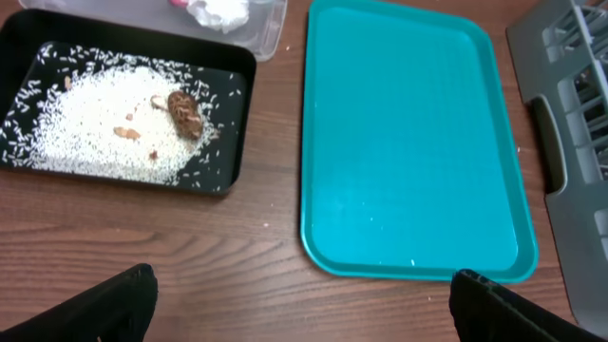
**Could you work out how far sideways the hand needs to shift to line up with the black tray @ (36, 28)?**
0.307 m left

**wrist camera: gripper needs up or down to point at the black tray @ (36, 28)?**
up

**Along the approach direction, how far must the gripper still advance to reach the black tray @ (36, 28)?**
0.314 m

